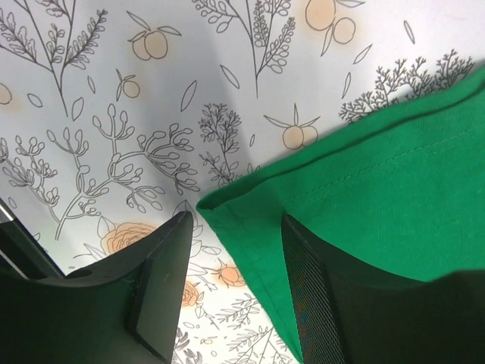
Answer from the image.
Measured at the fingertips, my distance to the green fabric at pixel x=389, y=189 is 0.076 m.
